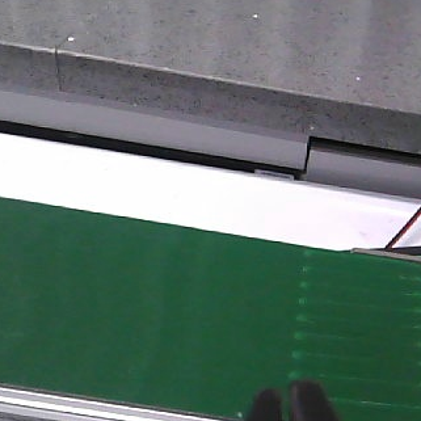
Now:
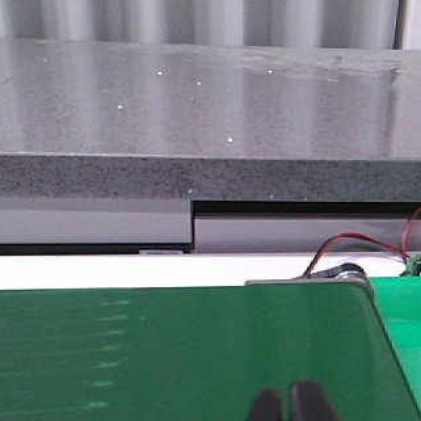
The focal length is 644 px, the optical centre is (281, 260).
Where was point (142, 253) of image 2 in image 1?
[256, 173]
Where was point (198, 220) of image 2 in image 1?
[313, 151]
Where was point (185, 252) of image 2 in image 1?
[296, 178]
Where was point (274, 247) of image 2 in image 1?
[381, 187]
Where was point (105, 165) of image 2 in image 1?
[239, 92]
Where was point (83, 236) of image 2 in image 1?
[207, 149]
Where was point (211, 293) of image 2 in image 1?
[323, 254]
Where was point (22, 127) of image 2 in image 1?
[166, 34]
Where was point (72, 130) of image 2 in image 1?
[211, 44]
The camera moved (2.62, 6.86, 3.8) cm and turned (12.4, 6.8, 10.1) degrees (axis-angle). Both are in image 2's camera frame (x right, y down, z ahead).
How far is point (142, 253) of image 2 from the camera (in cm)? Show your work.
Same point in image 1: (256, 173)
Lens distortion: small
With the camera's turn undone = (256, 173) rotated by (-12.4, -6.8, -10.1) degrees = (176, 325)
Parallax in y = 325 − 253 = 72 px
Pixels from centre = 325 − 260 = 65 px
Depth = (focal length × move down − pixels from centre × move ahead) / parallax = (644 × 6.86 − 65 × 3.8) / 72 = (4417.84 − 247) / 72 = 4170.84 / 72 = 57.9 cm
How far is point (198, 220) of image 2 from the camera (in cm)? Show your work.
Same point in image 1: (313, 151)
Lens distortion: small
With the camera's turn undone = (313, 151) rotated by (-12.4, -6.8, -10.1) degrees = (229, 294)
Parallax in y = 294 − 220 = 74 px
Pixels from centre = 294 − 260 = 34 px
Depth = (focal length × move down − pixels from centre × move ahead) / parallax = (644 × 6.86 − 34 × 3.8) / 74 = (4417.84 − 129.2) / 74 = 4288.64 / 74 = 58.0 cm
